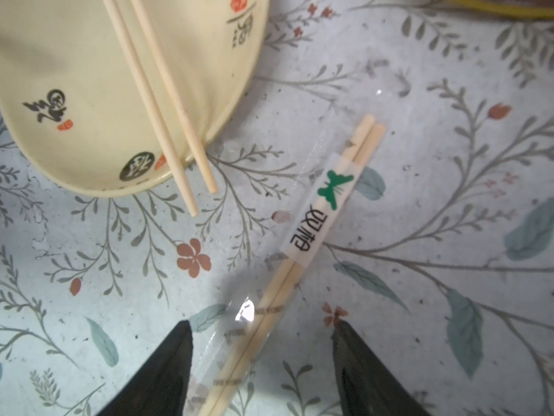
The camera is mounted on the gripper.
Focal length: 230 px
### The spot at (487, 296) — depth?
(a) 4.1 cm
(b) 9.0 cm
(b)

### What's the camera depth reading for the spot at (445, 201)?
(a) 4.5 cm
(b) 9.2 cm
(b)

### How far is the spot at (477, 65) from where the picture was taken?
(a) 8.9 cm
(b) 14.0 cm
(a)

### Does the spot at (18, 401) appear closer to the camera than the spot at (140, 53) in this picture?
(a) Yes
(b) No
(b)

